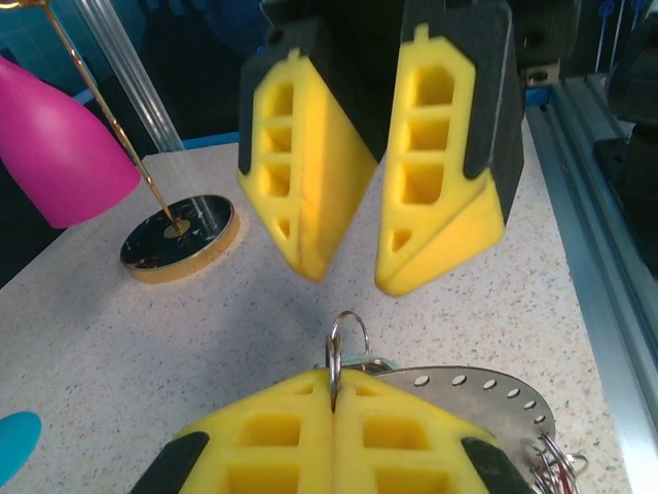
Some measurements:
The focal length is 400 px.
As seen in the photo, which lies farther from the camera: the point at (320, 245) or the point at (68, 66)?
point at (68, 66)

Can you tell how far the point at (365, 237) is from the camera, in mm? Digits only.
438

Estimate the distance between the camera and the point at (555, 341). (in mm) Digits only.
290

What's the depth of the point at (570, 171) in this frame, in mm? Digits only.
439

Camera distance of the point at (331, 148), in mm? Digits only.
127

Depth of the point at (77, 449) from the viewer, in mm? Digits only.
325

